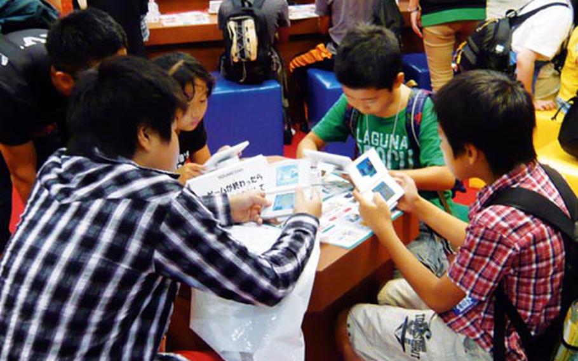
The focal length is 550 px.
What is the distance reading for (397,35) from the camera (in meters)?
3.45

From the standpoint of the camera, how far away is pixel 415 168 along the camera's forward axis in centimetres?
169

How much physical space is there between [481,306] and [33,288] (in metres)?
0.86

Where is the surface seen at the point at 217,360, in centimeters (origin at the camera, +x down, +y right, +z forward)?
(37, -15, 114)

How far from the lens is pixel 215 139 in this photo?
3.25 m

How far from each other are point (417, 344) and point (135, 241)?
0.69 metres

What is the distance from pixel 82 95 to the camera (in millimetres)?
995

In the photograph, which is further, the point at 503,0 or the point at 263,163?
the point at 503,0

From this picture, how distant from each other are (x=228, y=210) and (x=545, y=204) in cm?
67

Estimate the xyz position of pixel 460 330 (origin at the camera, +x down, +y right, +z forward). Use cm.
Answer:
(32, 37, 118)

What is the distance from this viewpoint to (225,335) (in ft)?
3.66

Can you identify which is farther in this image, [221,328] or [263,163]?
[263,163]

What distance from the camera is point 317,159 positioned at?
1546 millimetres

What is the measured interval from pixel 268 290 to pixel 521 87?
2.18ft

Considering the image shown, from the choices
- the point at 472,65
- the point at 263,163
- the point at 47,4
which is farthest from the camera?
the point at 472,65

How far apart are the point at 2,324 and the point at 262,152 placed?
244cm

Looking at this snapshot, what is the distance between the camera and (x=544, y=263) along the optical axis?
1048mm

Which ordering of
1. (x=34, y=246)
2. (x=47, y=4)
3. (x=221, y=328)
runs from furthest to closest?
1. (x=47, y=4)
2. (x=221, y=328)
3. (x=34, y=246)

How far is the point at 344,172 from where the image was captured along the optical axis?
1.50 m

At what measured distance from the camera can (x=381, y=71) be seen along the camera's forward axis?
5.03ft

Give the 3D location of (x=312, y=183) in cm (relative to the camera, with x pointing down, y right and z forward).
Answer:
(1, 6, 142)

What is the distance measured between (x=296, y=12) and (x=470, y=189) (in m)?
1.90

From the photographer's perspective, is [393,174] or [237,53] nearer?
[393,174]
